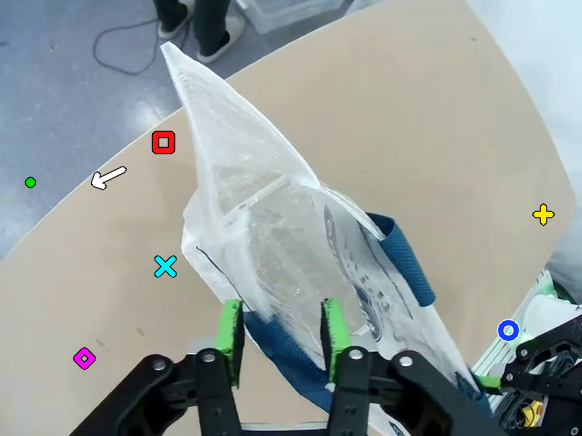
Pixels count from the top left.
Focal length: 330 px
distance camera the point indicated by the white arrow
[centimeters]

35.3 cm

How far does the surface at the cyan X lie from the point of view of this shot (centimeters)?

37.0 cm

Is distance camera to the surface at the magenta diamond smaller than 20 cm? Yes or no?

no

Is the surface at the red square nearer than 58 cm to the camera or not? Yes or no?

yes

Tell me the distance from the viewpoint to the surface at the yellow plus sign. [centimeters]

52.7 cm

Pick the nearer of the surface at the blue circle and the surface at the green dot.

the surface at the blue circle

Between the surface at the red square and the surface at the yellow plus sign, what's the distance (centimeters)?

68.4 cm

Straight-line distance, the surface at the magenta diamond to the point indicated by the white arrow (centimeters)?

22.3 cm

